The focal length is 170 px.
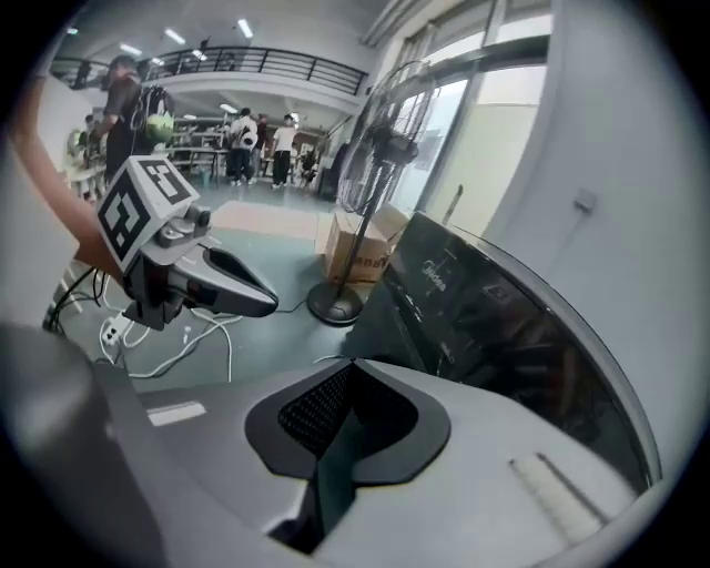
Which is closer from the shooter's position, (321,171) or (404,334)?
(404,334)

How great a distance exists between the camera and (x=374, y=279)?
1.392 metres

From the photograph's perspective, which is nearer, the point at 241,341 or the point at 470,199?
the point at 241,341

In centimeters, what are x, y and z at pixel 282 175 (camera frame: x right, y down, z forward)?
(-164.9, -234.4, 324.2)

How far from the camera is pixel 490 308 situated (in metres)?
0.114

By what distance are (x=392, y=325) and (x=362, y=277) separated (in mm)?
1127

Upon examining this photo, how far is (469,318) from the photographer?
13.1 centimetres

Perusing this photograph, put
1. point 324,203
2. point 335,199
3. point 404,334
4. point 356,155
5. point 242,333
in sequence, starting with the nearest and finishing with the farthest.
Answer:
point 404,334 → point 242,333 → point 356,155 → point 324,203 → point 335,199

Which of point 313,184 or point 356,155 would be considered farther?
point 313,184

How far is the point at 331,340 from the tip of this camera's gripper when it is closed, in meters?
0.898

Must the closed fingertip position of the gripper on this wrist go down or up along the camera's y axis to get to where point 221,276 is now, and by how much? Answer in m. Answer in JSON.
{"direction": "up", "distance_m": 0.056}

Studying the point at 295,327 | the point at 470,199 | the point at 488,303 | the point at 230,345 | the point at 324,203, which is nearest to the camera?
the point at 488,303

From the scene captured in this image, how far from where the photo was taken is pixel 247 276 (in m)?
0.174

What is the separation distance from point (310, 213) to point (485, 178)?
7.855ft

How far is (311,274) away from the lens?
4.451 ft

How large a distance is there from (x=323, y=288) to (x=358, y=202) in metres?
2.515

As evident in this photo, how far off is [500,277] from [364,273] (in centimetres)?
123.2

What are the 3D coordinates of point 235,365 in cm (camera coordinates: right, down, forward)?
(-56.6, 40.5, 64.2)

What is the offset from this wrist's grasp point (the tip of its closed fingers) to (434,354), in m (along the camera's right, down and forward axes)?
(0.091, 0.027, 0.054)

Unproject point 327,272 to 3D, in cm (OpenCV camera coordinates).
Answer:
(-22.2, -6.0, 132.4)

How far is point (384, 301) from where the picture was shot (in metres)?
0.274

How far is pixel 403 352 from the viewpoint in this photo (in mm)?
210

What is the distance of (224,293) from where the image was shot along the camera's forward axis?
4.69 inches

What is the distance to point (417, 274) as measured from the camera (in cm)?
20.5

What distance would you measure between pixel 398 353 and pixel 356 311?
3.073 ft

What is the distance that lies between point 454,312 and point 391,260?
0.470 ft

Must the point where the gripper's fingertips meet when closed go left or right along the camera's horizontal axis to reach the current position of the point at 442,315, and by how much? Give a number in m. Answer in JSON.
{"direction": "right", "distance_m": 0.096}
